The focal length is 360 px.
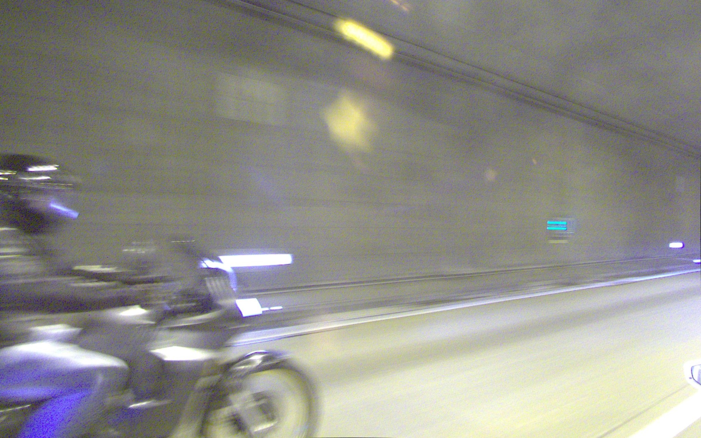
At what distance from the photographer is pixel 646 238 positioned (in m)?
15.3

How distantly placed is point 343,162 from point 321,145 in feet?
1.81

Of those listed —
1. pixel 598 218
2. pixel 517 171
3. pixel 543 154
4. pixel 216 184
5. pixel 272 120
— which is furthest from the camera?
pixel 598 218

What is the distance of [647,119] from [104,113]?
54.5ft

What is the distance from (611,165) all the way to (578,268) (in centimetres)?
489

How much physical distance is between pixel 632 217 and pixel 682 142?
5.26m

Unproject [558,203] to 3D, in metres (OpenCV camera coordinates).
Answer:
(6.57, -0.56, 11.52)

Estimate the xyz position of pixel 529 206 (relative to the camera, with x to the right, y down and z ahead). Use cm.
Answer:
(521, -44, 1062)

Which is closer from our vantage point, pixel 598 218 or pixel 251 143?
pixel 251 143

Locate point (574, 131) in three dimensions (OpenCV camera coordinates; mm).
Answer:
(7207, -2823, 11724)

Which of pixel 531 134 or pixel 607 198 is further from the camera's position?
pixel 607 198

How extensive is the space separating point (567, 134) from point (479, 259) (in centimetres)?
550

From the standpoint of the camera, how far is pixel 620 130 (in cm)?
1327

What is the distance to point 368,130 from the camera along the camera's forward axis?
743cm

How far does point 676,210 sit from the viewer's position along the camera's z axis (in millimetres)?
17172

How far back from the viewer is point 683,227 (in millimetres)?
17804

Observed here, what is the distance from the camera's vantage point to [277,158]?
21.3 feet

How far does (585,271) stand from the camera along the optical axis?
10.5 metres

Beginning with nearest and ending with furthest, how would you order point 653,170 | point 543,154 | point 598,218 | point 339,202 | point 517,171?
point 339,202, point 517,171, point 543,154, point 598,218, point 653,170

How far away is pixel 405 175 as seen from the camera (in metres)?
8.03

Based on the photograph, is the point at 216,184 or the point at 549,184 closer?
the point at 216,184

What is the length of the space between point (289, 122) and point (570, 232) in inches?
403

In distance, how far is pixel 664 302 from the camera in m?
6.97
